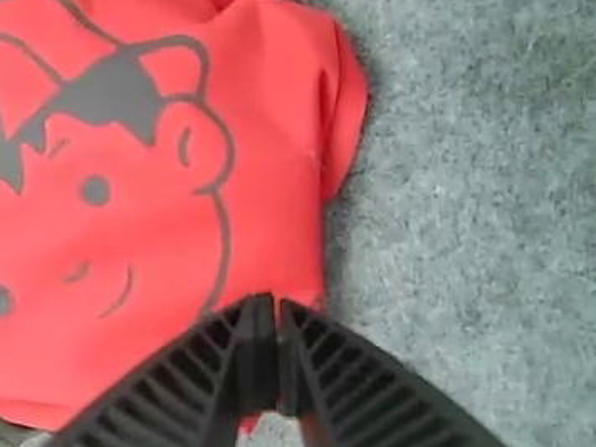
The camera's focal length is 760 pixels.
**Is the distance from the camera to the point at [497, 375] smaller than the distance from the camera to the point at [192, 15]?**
Nope

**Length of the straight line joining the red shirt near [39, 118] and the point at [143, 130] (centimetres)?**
3.3 cm

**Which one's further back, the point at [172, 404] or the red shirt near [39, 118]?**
The red shirt near [39, 118]

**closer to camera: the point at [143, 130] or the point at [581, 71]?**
The point at [143, 130]

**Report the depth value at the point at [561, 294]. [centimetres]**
25.8 cm

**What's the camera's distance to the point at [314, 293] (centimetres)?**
23.2 cm

